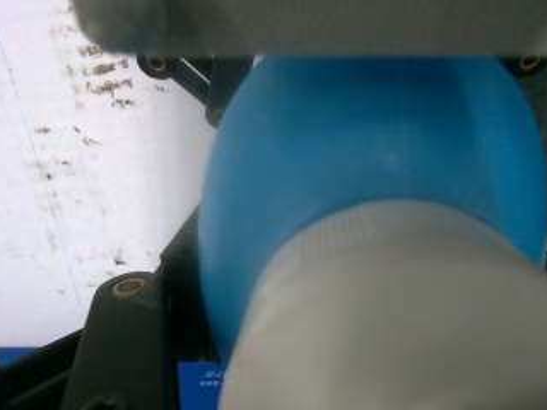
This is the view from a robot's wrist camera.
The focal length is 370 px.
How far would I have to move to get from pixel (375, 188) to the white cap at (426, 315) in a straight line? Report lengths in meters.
approximately 0.029 m
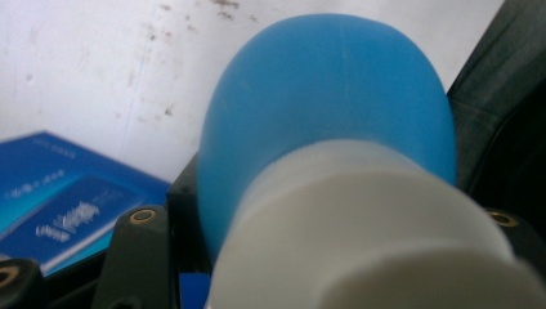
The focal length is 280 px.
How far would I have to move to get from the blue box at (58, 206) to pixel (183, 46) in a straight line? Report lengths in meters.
approximately 0.182 m
